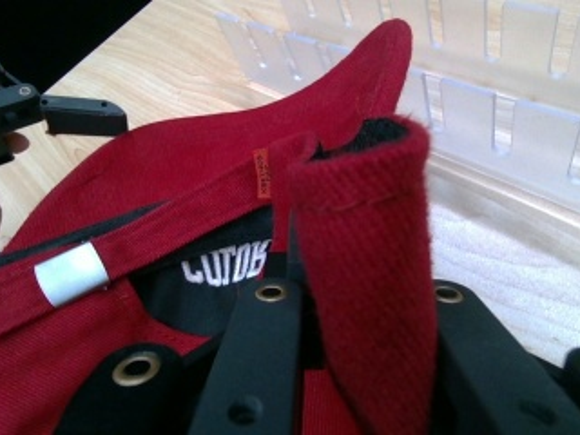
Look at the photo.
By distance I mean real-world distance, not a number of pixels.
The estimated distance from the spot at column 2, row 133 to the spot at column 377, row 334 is 20 cm.
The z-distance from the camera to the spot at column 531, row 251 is 21 cm.
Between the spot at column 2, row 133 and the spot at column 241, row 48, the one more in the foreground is the spot at column 2, row 133.
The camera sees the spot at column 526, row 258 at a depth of 21 cm.
